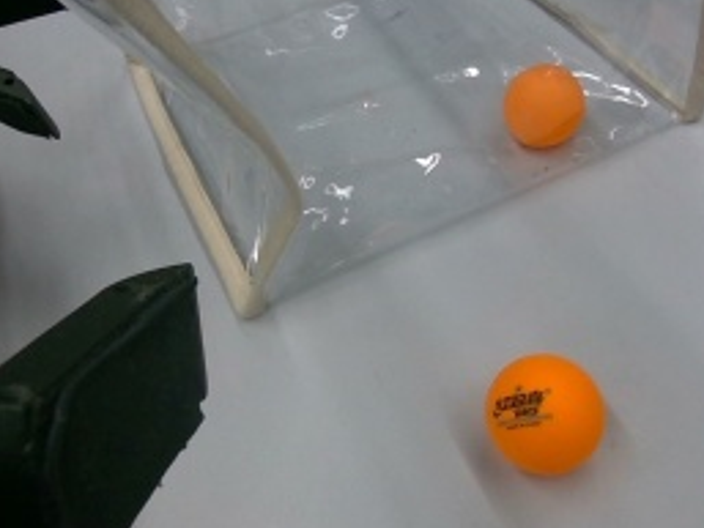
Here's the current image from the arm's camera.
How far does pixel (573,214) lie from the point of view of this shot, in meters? 0.265 meters
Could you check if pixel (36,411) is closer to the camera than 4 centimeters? nope
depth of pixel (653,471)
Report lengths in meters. 0.198 meters
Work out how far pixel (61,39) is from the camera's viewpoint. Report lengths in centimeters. 40.1 centimeters
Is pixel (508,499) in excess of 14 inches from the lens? nope
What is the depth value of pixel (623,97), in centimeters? 30.5 centimeters
